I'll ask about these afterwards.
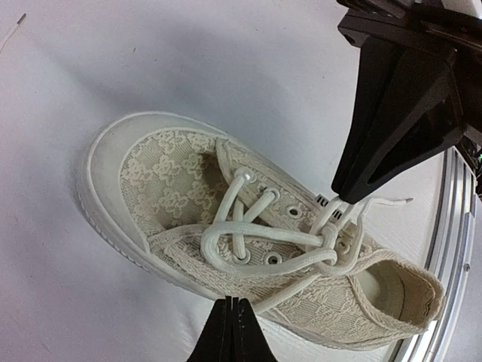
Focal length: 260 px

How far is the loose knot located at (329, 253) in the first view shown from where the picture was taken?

It's 11.2cm away.

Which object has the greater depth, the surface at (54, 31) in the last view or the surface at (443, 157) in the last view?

It would be the surface at (443, 157) in the last view.

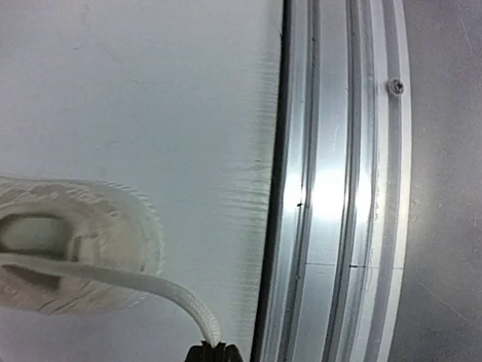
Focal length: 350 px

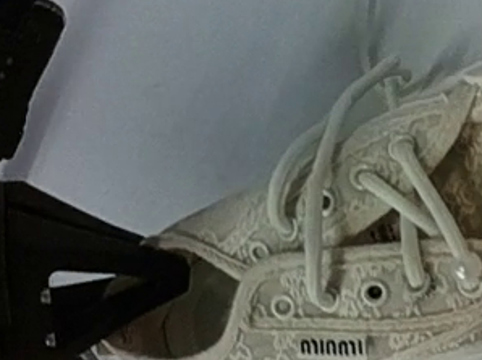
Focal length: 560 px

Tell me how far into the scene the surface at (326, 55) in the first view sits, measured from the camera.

Roughly 27.4cm from the viewpoint.

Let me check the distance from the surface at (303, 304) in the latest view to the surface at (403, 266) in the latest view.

Roughly 3.6cm in a straight line.

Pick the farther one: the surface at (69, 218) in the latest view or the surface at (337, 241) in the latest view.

The surface at (69, 218) in the latest view.

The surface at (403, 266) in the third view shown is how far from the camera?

The depth is 16.3cm.

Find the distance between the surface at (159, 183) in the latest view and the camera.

40.5cm.

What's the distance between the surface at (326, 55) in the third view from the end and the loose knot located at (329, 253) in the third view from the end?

Around 25.3cm, point to point.

